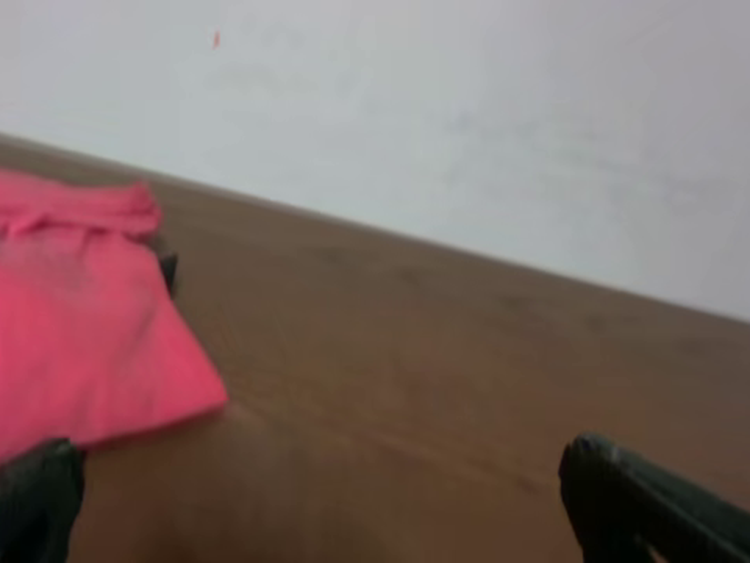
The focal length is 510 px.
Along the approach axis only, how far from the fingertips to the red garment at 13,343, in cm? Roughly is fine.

14 centimetres

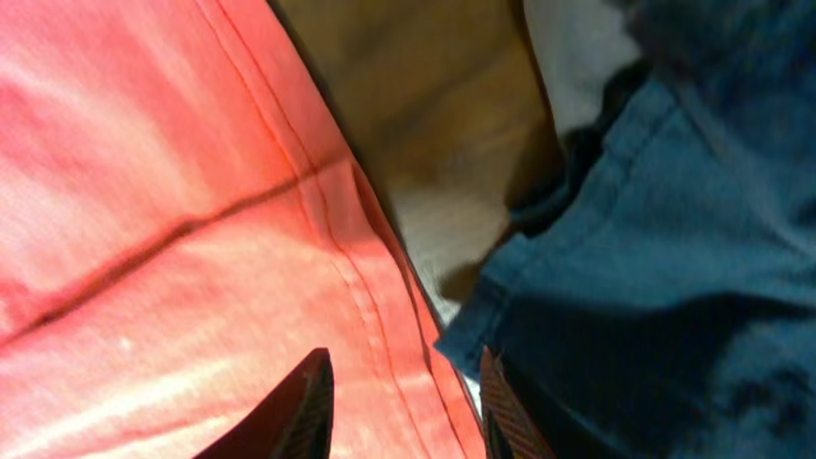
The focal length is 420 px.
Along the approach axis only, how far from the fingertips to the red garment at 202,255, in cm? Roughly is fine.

6 centimetres

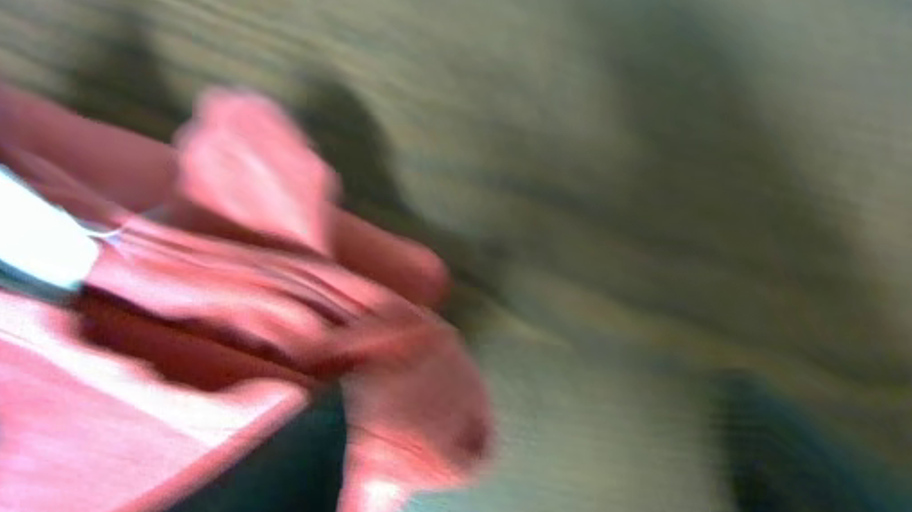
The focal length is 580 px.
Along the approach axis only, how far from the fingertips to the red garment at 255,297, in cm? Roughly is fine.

7 centimetres

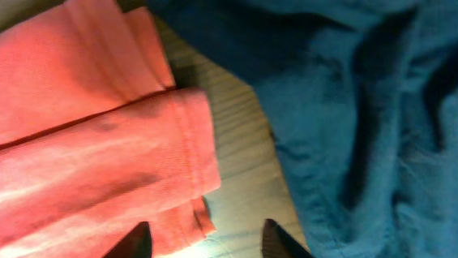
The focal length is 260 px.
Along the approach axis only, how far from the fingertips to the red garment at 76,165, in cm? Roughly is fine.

5 centimetres

